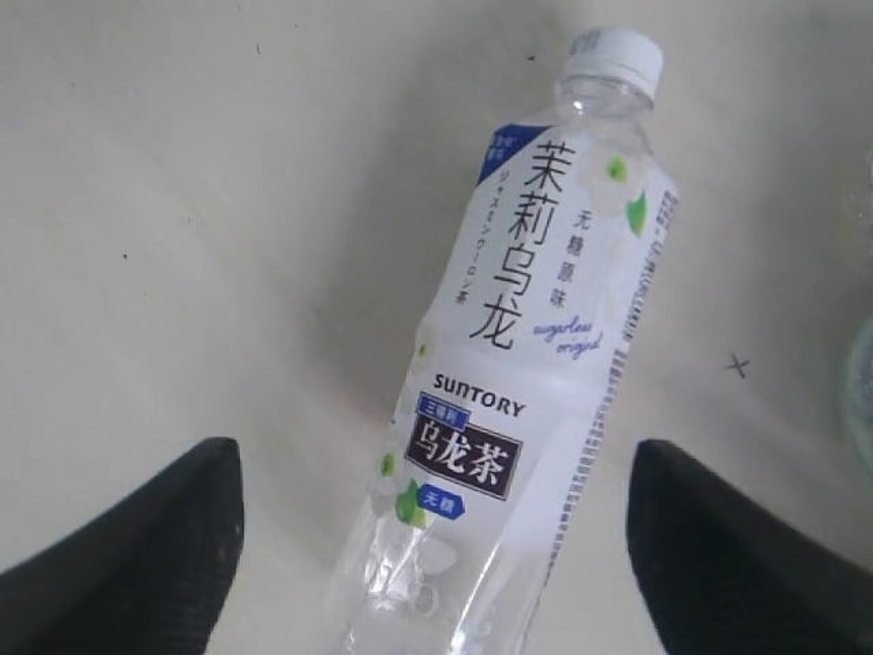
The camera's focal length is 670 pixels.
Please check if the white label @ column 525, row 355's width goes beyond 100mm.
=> No
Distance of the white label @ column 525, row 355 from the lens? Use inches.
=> 7.1in
